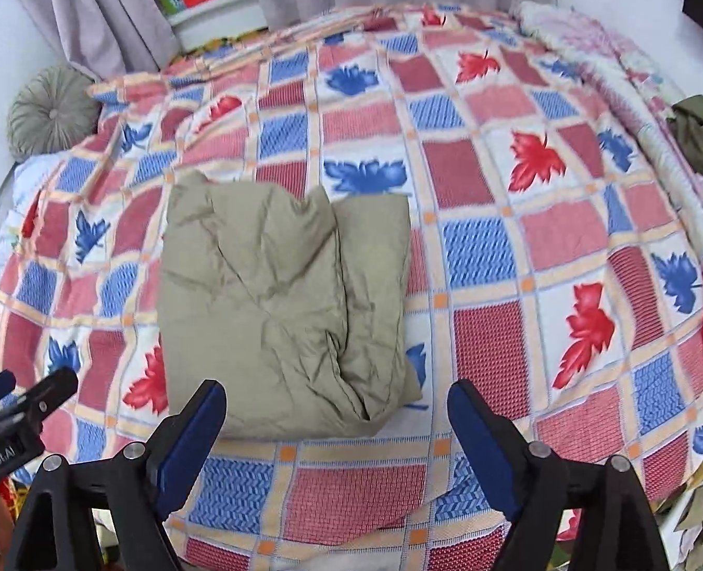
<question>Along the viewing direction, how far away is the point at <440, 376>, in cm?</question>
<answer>The point at <440, 376> sits about 34.6 centimeters away.</answer>
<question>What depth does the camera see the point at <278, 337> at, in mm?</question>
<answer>285 millimeters.</answer>
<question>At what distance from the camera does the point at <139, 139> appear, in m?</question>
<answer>0.603 meters, roughly.</answer>
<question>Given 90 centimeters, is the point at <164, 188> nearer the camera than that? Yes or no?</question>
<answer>Yes.</answer>
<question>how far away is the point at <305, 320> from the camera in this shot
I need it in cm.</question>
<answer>Around 28.4 centimeters.</answer>
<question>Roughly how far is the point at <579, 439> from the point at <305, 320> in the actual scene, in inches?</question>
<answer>Straight line: 13.6 inches.</answer>
